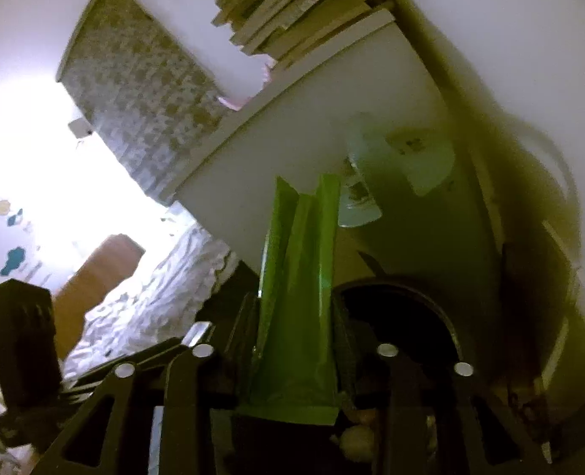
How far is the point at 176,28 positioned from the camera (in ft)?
4.018

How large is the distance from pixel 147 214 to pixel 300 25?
2.532 metres

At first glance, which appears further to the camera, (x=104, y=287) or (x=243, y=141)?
(x=104, y=287)

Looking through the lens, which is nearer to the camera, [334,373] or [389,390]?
[389,390]

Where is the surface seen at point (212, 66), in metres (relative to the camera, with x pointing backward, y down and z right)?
(-1.398, -1.125, -0.521)

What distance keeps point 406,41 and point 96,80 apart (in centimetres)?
251.7

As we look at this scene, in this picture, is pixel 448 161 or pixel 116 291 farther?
pixel 116 291

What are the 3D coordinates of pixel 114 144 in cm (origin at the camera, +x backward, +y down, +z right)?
(-189.8, -86.1, -164.8)

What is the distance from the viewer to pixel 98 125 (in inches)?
70.84

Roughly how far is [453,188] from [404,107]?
0.697 ft

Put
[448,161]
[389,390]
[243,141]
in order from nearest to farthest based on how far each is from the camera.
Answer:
[389,390] → [448,161] → [243,141]

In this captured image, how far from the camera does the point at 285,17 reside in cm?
30.4

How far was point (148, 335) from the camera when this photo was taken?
71.3 centimetres

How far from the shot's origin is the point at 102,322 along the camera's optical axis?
174.3 centimetres

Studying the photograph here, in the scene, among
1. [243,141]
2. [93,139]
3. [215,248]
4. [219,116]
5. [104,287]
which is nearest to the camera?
[243,141]

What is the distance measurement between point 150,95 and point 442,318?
2178 millimetres

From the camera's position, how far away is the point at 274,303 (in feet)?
0.390

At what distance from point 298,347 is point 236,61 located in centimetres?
174.6

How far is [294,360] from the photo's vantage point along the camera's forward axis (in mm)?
101

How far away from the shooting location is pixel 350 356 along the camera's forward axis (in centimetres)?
8.1

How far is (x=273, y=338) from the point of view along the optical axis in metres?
0.108

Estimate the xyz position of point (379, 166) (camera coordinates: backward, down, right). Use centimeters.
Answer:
(-22.2, -6.4, 7.8)

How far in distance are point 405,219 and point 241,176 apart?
0.349 m
